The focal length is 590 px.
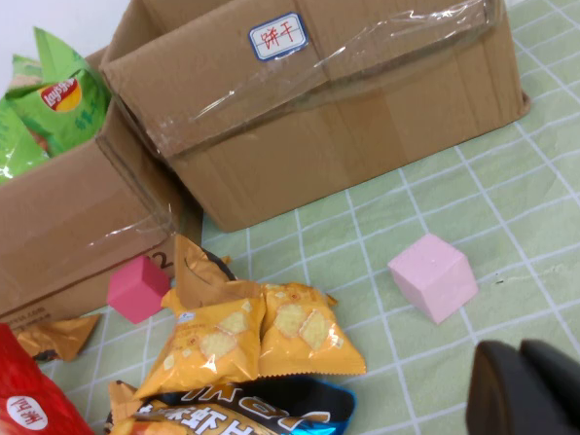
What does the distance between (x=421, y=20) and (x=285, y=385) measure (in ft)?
0.884

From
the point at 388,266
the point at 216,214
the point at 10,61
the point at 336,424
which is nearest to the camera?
the point at 336,424

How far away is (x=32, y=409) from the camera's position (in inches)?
15.74

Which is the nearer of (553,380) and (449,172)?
(553,380)

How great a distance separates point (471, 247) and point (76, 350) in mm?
338

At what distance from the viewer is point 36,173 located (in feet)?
1.460

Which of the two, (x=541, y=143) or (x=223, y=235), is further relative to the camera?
(x=223, y=235)

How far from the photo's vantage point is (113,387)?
0.394 m

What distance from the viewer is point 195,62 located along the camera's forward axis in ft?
1.429

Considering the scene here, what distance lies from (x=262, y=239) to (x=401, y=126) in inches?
6.04

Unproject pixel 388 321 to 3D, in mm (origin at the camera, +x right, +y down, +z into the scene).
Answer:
(66, 70, 398)

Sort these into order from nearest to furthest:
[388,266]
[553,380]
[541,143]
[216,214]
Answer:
1. [553,380]
2. [388,266]
3. [541,143]
4. [216,214]

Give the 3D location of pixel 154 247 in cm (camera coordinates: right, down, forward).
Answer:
(-11.8, 2.6, 50.9)

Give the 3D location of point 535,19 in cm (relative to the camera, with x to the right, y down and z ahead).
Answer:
(24.9, -20.0, 61.1)

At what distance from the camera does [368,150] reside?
50.1 cm

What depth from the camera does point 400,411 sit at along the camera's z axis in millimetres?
346

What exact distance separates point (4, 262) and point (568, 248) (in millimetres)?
419

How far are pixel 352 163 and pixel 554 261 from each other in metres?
0.186

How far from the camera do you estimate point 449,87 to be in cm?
46.9

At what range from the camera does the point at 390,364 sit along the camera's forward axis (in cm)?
37.2

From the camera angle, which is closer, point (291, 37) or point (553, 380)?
point (553, 380)

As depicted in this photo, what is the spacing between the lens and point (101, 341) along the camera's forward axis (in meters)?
0.513

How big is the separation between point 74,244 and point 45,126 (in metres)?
0.097
